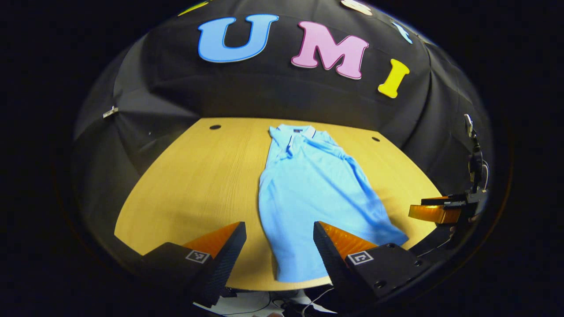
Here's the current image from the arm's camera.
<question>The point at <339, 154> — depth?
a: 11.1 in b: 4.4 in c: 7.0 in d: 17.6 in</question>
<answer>d</answer>
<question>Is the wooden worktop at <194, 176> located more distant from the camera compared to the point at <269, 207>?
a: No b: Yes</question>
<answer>b</answer>
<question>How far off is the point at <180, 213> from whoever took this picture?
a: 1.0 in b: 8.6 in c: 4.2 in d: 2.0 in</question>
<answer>b</answer>
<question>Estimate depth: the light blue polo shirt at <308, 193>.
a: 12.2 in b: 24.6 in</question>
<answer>a</answer>
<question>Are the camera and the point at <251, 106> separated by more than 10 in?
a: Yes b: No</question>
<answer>a</answer>
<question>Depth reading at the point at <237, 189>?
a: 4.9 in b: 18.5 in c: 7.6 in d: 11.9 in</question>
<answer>d</answer>
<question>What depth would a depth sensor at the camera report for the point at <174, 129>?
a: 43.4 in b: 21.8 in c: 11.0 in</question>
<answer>b</answer>
